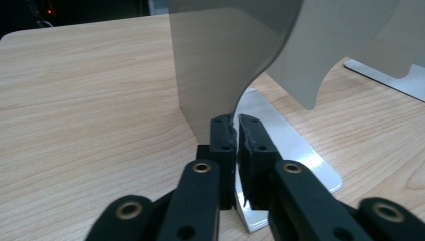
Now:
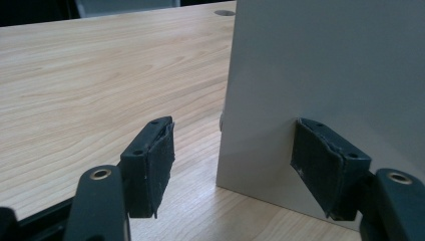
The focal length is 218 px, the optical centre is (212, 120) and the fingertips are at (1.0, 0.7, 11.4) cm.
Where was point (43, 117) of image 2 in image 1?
[140, 104]
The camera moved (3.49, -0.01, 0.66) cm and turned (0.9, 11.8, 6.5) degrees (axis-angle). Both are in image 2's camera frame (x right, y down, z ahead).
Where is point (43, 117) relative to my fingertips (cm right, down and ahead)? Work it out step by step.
Same point in image 1: (140, 104)
Lens distortion: small
With the camera's turn undone = (140, 104) rotated by (-0.9, -11.8, -6.5) degrees = (85, 118)
Shift in x = 85 - 43 = 42 px
Pixels from centre = 85 - 212 = -127 px
Depth = (focal length * move right - pixels from centre * move ahead) / shift = (218 * 3.49 - (-127) * 0.66) / 42 = (760.82 - (-83.82)) / 42 = 844.64 / 42 = 20.1 cm
Right of the camera ~ -15.8 cm
Down from the camera ~ -0.3 cm
From the fingertips = (right, down, depth) - fingertips = (-15.8, -0.3, 20.1) - (1.0, 0.7, 11.4) = (-16.8, -1.0, 8.7) cm
Between the fingers? no
